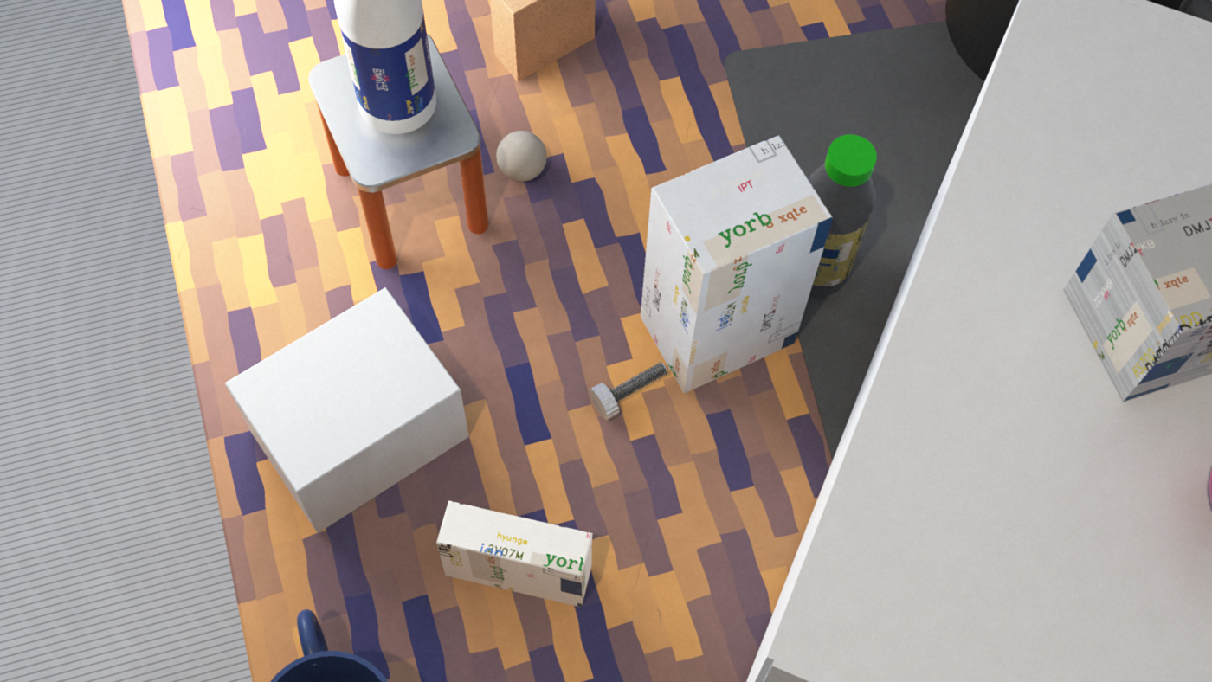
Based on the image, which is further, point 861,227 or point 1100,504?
point 861,227

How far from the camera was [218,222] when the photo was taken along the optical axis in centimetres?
104.1

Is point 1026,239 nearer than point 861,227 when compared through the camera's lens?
Yes

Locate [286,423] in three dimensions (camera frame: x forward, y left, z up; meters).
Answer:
(0.890, 0.195, -0.050)

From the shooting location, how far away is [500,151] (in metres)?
1.04

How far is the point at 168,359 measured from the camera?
174.6 cm

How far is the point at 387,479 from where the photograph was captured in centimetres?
94.3

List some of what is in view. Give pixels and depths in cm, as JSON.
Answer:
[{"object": "box", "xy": [731, 261], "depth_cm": 84.0}, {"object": "ball", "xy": [521, 156], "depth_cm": 103.1}]

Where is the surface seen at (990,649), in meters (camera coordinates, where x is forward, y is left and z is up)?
(0.643, -0.170, -0.136)

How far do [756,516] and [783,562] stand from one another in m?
0.04

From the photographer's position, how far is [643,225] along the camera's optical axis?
104.7cm

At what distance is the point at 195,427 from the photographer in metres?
1.71

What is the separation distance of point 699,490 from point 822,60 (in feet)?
1.19

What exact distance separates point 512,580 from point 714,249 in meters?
0.24

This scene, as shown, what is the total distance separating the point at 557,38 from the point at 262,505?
40.5 cm

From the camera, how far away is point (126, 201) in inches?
72.43

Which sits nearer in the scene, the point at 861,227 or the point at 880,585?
the point at 880,585

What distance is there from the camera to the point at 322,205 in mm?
1049
